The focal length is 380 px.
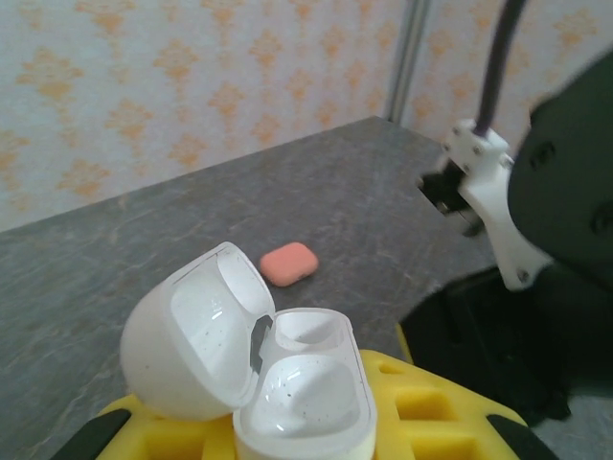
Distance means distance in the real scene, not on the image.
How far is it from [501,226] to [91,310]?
0.354 metres

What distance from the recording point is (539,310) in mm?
155

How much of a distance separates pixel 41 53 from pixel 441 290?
43.9 cm

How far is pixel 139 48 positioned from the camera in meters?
0.438

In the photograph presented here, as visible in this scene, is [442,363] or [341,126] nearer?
[442,363]

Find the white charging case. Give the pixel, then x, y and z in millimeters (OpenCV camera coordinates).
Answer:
(302, 393), at (0, 28, 64)

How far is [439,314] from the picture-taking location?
0.181m

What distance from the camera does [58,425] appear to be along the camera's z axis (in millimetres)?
274

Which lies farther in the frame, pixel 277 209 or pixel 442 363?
pixel 277 209

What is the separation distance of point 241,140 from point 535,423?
1.786 ft

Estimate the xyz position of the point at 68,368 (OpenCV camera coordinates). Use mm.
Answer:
(-193, 114, 309)

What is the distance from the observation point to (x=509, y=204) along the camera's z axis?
97mm

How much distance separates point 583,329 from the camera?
0.137 metres

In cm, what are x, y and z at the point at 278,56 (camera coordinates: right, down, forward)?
(-3.6, -26.8, 57.5)

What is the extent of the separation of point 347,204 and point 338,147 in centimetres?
18.3

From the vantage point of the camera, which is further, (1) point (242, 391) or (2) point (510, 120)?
(2) point (510, 120)

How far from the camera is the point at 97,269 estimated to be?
39.8 centimetres

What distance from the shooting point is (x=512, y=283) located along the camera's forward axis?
15.9 cm
